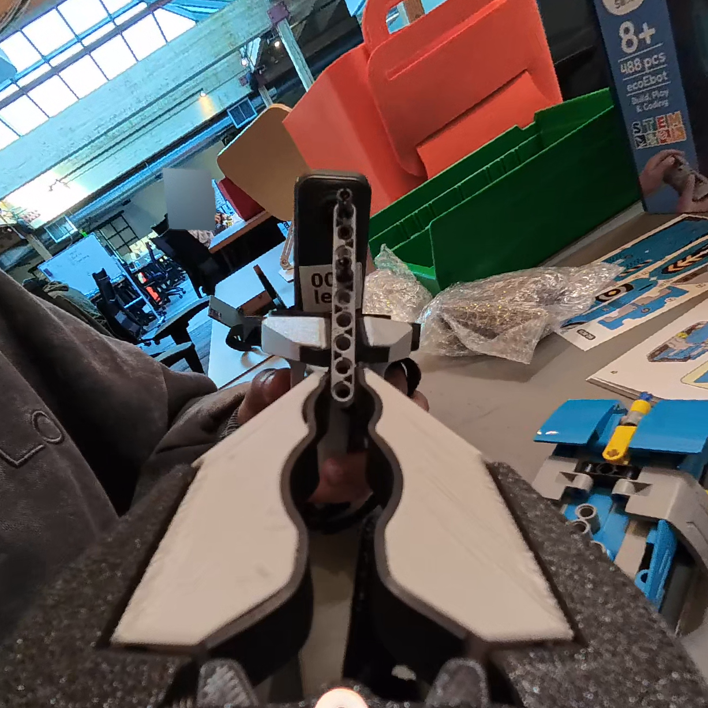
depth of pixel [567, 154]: 48.4 cm.
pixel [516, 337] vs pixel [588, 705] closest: Pixel [588, 705].
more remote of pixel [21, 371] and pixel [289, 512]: Pixel [21, 371].
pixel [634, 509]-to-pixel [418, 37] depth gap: 46.6 cm.
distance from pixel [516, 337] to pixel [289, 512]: 31.2 cm.
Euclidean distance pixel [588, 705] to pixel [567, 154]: 52.0 cm.
